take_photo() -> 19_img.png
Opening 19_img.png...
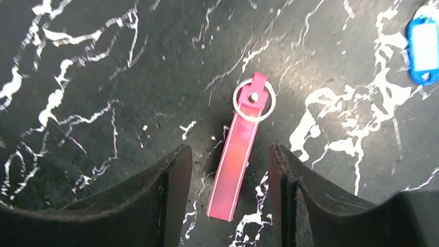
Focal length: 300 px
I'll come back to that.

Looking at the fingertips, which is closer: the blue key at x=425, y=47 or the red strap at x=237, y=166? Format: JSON {"estimate": "red strap"}
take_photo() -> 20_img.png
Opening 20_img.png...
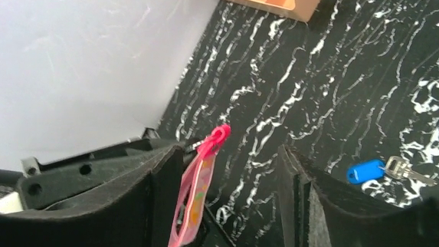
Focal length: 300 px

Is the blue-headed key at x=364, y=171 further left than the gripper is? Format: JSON {"estimate": false}
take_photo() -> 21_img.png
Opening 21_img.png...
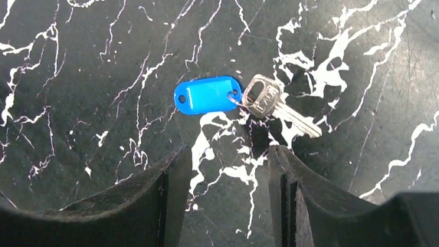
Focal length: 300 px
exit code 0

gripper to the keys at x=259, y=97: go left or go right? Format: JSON {"estimate": "right"}
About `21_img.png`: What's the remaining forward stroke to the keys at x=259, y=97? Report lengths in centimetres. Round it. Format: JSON {"estimate_cm": 4}
